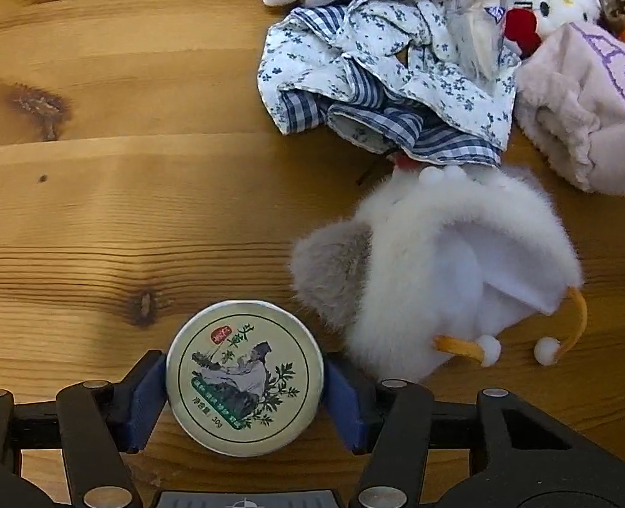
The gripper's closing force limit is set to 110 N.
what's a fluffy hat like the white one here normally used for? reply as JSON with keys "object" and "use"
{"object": "fluffy white hat", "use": "keeping the head warm"}
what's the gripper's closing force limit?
The gripper's closing force limit is 110 N.
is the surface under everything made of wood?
Yes, it's wood with visible grain and knots.
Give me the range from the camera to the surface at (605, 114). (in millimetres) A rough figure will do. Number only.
179
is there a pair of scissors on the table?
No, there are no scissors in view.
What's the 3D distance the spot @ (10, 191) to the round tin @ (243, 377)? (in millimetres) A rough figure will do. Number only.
151
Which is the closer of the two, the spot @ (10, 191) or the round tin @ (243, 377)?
round tin
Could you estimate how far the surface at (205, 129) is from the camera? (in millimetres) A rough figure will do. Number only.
211
